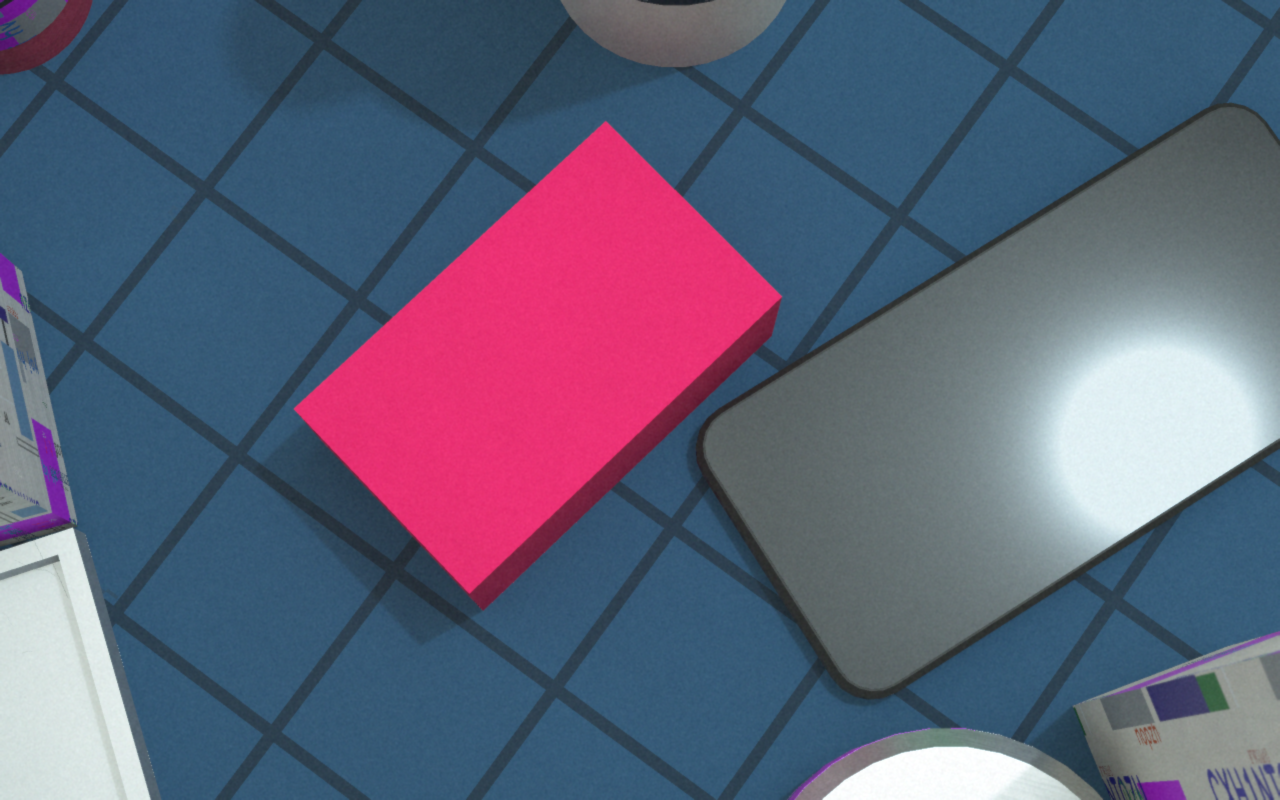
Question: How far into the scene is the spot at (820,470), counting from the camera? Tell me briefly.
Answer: Looks like 48.8 cm.

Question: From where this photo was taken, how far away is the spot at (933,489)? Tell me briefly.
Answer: Roughly 48.7 cm from the viewpoint.

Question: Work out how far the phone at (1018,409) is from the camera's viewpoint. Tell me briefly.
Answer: Around 49.0 cm.

